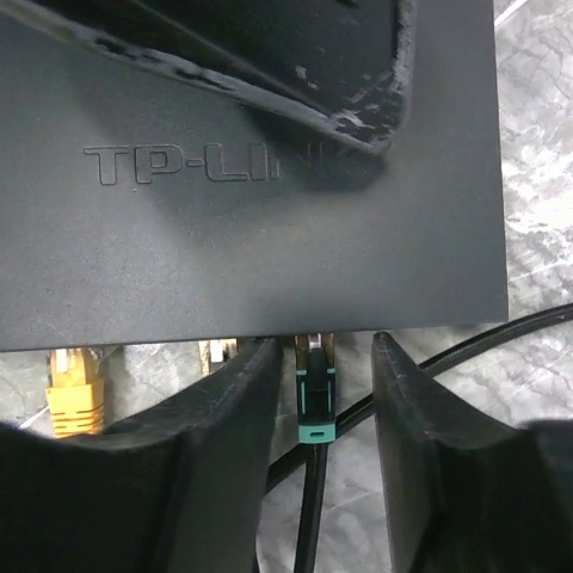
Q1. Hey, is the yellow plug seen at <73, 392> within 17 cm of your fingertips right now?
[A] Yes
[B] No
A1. A

